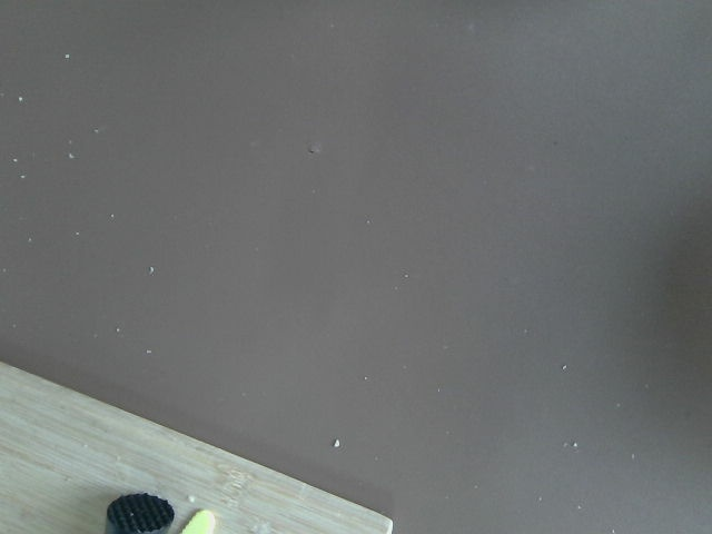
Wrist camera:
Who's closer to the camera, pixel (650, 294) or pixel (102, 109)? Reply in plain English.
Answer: Pixel (650, 294).
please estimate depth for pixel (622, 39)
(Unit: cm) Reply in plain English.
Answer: About 25.8 cm from the camera.
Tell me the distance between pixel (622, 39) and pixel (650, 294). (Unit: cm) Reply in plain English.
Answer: 12.9 cm or so.
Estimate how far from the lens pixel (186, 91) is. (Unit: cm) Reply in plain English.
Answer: Roughly 29.1 cm from the viewpoint.
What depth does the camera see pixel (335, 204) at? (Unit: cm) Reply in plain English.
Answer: It's about 27.9 cm away.
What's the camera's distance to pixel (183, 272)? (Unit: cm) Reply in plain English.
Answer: Looks like 29.1 cm.
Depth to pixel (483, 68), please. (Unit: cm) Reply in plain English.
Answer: Depth: 26.8 cm.
